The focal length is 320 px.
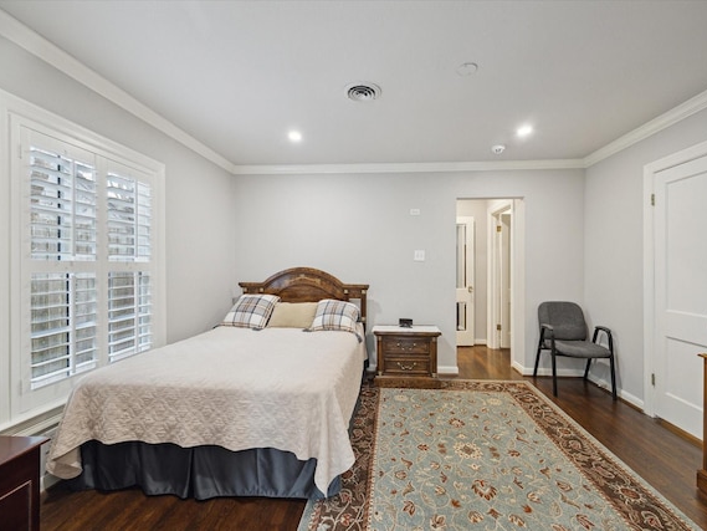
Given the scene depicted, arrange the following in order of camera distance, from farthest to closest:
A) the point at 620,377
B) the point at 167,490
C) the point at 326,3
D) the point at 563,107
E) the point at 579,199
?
the point at 579,199 → the point at 620,377 → the point at 563,107 → the point at 167,490 → the point at 326,3

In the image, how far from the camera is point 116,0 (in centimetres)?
157

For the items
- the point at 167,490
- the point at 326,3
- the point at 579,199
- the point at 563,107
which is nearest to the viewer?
the point at 326,3

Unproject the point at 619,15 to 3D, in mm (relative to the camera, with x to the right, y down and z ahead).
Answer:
(1330, -1248, 1559)

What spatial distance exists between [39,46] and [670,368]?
4989mm

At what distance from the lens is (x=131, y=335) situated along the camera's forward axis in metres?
2.52

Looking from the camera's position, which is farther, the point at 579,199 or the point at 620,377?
the point at 579,199

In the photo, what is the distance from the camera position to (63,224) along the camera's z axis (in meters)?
2.02

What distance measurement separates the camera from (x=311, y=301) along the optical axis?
3932 millimetres

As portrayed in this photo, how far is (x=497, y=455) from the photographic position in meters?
2.18

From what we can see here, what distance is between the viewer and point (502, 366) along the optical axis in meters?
4.22

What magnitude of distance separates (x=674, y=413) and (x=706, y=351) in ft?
1.98

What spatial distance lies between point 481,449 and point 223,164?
390cm

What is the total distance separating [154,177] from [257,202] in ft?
4.73

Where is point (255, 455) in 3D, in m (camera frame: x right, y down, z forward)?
(-0.56, 1.09, 1.86)

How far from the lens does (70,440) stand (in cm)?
185

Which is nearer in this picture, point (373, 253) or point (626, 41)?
point (626, 41)

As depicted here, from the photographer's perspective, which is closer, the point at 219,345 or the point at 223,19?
the point at 223,19

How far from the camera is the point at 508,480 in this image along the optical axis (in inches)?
75.8

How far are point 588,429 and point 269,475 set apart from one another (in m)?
2.47

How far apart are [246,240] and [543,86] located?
348cm

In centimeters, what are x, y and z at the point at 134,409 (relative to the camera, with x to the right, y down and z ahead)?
(-124, 82, 187)

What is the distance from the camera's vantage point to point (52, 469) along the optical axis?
1860 millimetres
